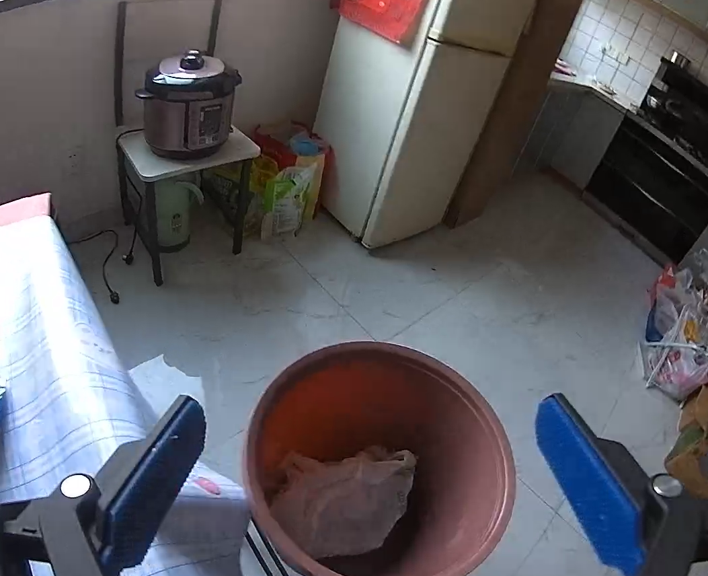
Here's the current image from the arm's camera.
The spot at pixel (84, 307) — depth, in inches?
13.6 in
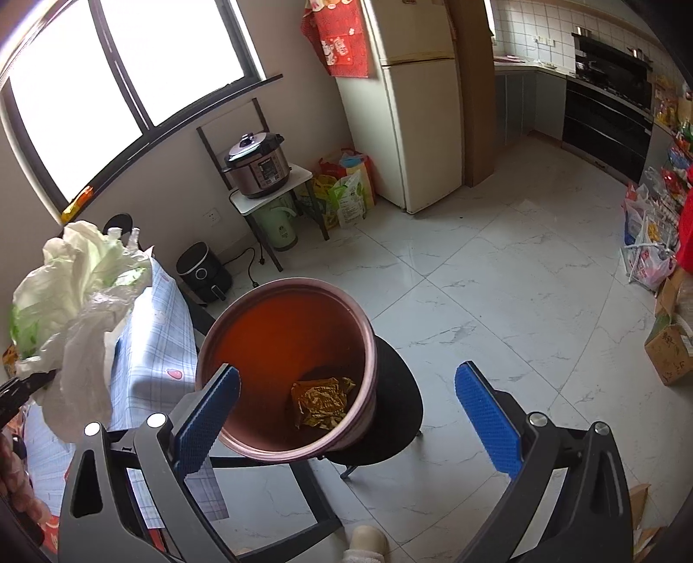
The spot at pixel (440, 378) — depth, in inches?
36.0 in
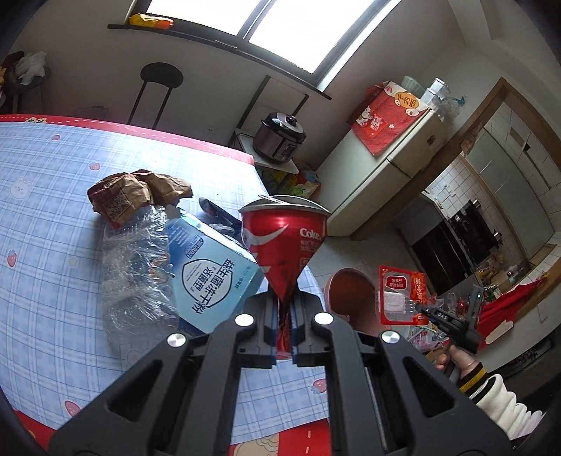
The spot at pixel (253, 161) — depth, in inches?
23.6 in
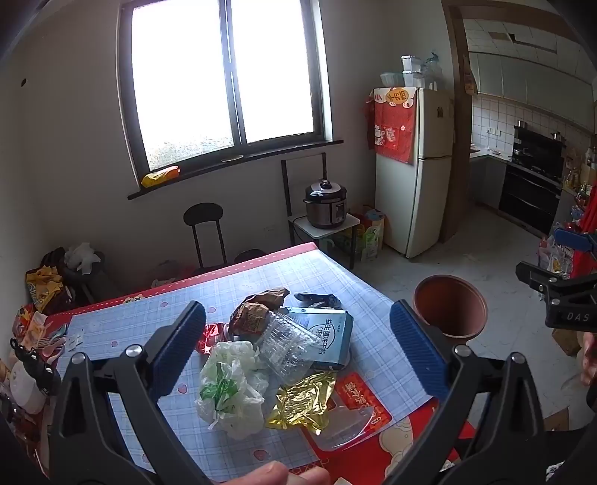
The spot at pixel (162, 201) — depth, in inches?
48.7 in
